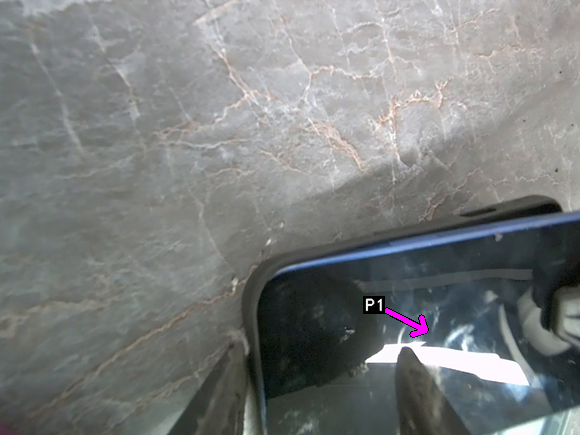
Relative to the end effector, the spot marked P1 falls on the right.
